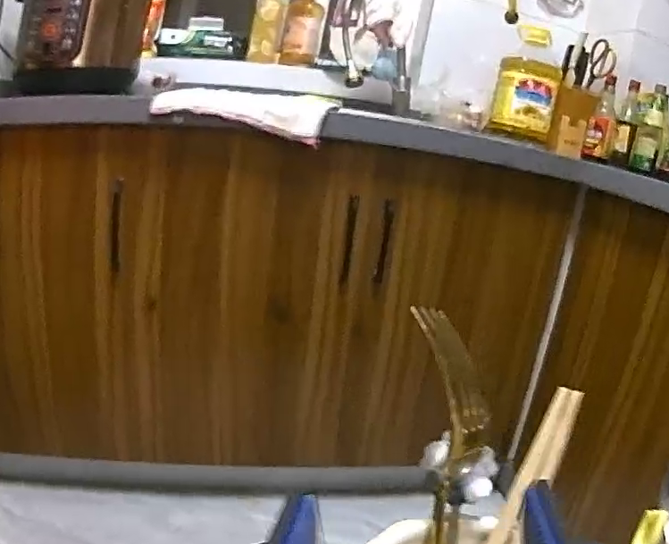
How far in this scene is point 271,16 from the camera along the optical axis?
1362 millimetres

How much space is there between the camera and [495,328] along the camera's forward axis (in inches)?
41.69

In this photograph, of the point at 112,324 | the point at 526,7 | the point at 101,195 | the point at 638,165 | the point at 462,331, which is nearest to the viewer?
the point at 101,195

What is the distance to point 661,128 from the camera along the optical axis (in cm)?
118.7

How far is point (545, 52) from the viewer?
1328 mm

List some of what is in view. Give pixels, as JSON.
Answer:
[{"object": "gold fork", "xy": [454, 383]}]

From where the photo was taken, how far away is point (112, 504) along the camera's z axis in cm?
103.4

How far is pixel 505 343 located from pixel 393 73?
716 millimetres

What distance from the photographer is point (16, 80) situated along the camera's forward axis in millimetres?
892

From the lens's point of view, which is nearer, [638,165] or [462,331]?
[462,331]

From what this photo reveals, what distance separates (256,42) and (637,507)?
4.507 feet

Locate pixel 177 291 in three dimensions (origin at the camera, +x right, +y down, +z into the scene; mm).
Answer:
(-278, 28, 947)

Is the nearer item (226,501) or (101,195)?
(101,195)

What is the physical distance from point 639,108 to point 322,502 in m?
1.218

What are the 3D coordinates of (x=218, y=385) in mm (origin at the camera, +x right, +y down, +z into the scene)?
(-223, 207, 1014)

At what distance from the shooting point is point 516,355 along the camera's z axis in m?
1.086

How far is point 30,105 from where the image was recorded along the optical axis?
31.25 inches

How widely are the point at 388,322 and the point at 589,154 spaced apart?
2.297ft
